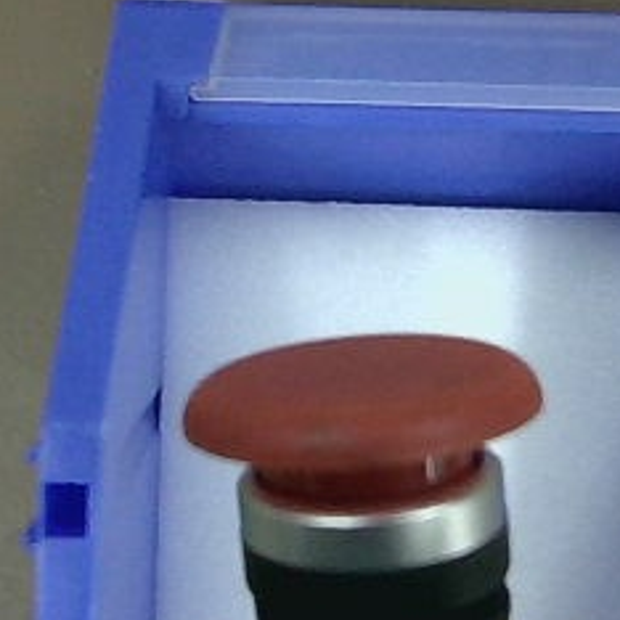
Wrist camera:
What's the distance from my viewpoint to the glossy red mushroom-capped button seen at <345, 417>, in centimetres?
Somewhere near 13.2 centimetres.
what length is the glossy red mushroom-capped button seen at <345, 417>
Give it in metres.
0.039 metres, roughly.
